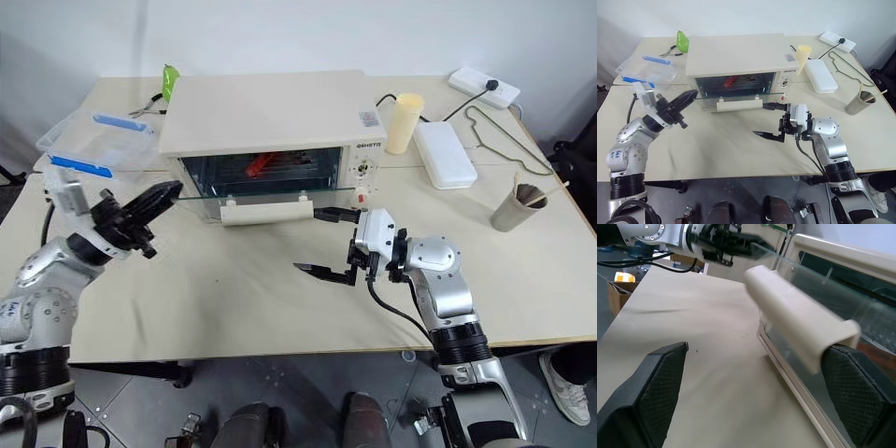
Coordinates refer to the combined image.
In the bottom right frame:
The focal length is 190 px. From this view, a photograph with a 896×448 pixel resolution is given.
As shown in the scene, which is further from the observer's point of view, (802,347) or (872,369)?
(802,347)

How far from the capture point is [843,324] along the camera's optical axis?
9.6 centimetres

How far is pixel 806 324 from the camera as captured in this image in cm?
10.2

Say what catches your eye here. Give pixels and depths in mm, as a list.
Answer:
- handle (797, 324): 106 mm

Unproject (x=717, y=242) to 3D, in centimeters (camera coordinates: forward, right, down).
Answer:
(26.8, -3.9, -13.7)

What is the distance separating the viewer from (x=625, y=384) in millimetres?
61

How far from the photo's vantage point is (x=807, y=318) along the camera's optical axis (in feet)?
0.343

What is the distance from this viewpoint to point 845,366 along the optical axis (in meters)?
0.074

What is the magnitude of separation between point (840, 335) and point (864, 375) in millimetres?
31

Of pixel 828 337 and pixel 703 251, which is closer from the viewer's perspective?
pixel 828 337

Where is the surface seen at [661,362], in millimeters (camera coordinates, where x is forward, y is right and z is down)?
(71, -32, 10)

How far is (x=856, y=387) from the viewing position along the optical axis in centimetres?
6.7

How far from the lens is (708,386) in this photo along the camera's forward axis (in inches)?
8.98

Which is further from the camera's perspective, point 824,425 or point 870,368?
point 824,425

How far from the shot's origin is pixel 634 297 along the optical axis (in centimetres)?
37.9

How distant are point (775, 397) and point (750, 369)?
0.057 meters

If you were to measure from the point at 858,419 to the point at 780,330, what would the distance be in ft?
0.219

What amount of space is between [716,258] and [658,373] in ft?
0.837
